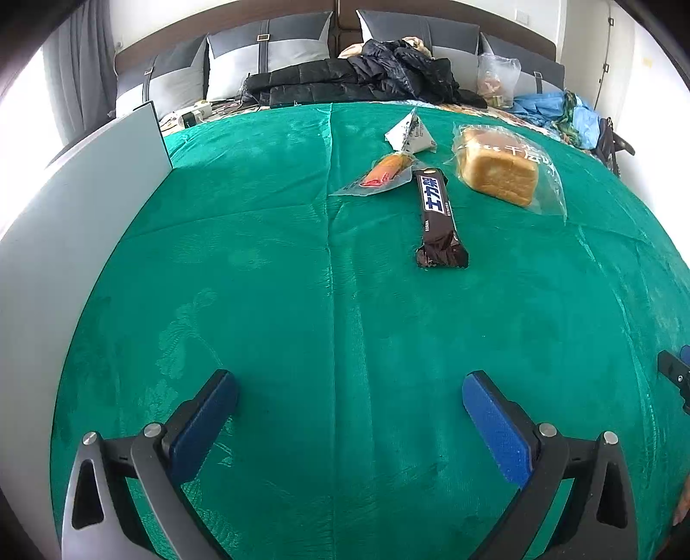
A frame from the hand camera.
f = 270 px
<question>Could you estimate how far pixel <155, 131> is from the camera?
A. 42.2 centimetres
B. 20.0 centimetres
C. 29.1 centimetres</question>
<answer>B.</answer>
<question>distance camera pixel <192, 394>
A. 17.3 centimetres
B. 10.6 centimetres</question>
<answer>B.</answer>
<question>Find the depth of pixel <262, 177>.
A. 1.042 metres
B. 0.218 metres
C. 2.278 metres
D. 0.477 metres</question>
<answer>B.</answer>
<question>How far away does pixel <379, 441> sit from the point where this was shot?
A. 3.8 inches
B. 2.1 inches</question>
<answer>A.</answer>
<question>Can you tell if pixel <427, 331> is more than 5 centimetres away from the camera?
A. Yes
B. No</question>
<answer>A.</answer>
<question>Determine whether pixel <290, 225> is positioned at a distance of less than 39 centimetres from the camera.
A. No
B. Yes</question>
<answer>B.</answer>
